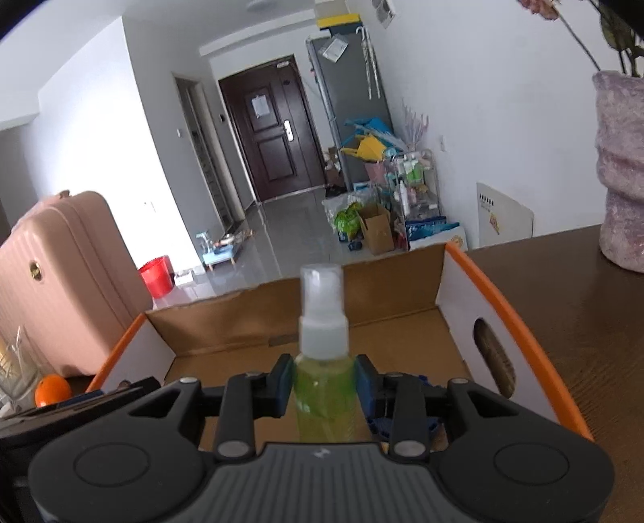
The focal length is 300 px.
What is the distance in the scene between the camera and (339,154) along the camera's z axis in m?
2.56

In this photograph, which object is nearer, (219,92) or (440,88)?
(440,88)

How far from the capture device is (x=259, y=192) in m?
4.39

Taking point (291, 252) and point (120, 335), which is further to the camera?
point (291, 252)

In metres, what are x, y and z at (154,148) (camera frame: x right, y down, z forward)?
(-1.408, -1.182, 2.001)

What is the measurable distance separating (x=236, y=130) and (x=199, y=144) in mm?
1162

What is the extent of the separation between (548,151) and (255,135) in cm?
416.8

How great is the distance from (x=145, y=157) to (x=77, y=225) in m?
2.39

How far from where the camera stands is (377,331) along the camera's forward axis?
10.98 inches

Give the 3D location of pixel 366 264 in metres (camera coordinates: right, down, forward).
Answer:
(0.038, -0.022, 0.260)

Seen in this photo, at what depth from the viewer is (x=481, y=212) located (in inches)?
44.56

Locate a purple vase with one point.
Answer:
(622,169)

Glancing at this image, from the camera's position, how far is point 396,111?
2.05 metres

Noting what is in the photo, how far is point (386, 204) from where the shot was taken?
2103 millimetres

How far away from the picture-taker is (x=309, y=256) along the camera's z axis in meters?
2.39

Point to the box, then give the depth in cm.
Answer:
(467,305), 21.2 cm

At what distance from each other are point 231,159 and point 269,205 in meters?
0.89

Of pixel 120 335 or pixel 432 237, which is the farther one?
pixel 432 237

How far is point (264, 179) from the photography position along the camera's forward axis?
4281mm
